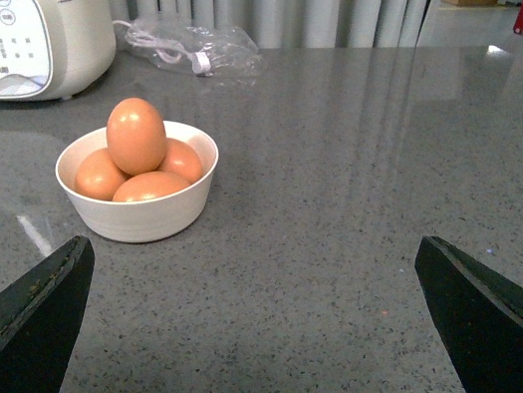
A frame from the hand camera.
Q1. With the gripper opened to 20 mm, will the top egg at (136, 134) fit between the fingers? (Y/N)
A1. N

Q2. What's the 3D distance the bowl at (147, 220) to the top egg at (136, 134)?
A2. Around 59 mm

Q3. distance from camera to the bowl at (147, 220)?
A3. Around 255 mm

